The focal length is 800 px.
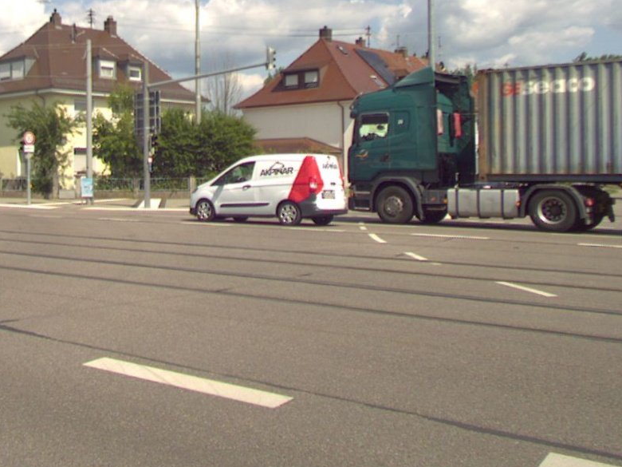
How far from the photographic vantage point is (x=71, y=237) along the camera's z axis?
1733 centimetres

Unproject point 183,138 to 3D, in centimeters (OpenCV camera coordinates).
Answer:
(-684, -494, 4270)

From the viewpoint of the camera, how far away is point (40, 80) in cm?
4486

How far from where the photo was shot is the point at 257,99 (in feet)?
194

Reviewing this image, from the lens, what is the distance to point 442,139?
20.5m

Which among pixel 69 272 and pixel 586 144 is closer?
pixel 69 272

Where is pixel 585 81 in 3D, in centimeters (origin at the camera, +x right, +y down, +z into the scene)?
(583, -330, 1894)

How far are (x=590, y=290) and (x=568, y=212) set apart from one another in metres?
9.44

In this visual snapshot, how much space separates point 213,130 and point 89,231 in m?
25.0

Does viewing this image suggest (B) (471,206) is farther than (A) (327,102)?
No

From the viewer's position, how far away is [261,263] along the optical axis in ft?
41.7

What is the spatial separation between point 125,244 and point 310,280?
6124 millimetres

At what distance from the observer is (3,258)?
42.1 feet

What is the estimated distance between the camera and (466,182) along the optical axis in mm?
20399

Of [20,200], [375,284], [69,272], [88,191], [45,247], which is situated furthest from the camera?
[20,200]

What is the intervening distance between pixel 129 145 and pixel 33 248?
28.1 meters

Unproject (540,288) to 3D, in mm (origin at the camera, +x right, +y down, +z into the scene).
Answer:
(2631, 594, 10495)

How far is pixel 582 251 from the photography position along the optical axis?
1440cm

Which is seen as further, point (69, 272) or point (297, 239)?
point (297, 239)

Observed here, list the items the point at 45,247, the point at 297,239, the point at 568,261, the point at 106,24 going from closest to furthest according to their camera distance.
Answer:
the point at 568,261 → the point at 45,247 → the point at 297,239 → the point at 106,24

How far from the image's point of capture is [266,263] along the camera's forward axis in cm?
1271

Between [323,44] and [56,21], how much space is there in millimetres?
20047

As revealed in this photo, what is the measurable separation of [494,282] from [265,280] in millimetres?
2845
